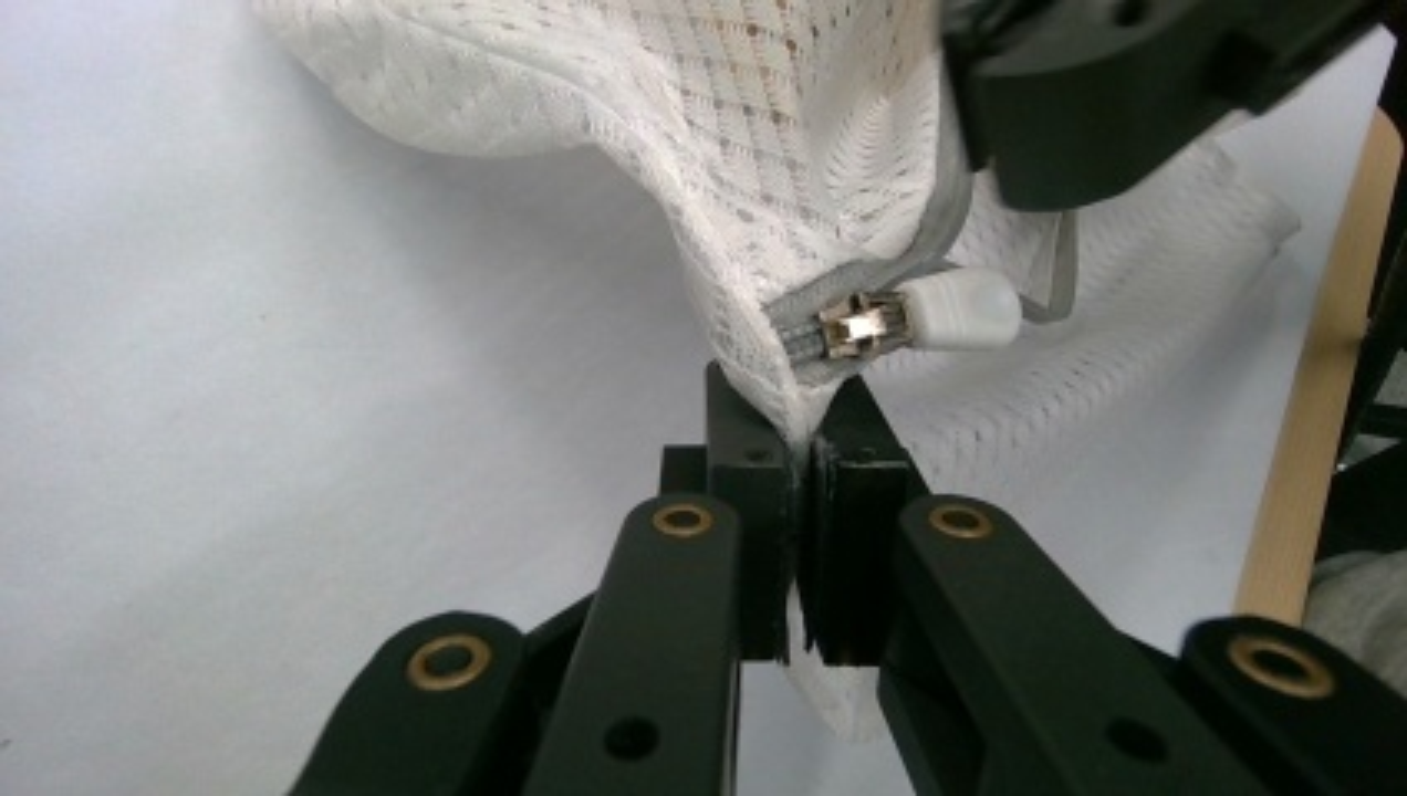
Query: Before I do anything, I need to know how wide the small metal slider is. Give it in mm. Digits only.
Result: 11
